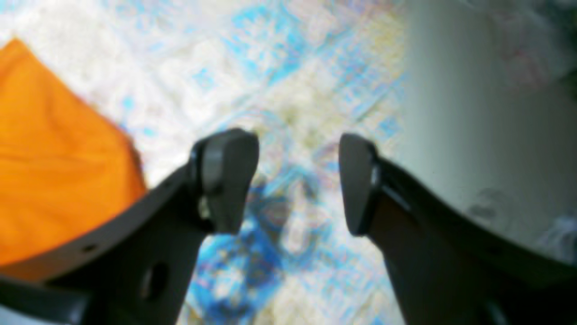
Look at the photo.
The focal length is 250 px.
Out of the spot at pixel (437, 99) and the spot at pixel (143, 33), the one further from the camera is the spot at pixel (437, 99).
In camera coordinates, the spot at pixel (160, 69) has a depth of 9.3 inches.
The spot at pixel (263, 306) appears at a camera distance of 10.4 inches.
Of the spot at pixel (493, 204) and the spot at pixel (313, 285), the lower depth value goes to the spot at pixel (313, 285).
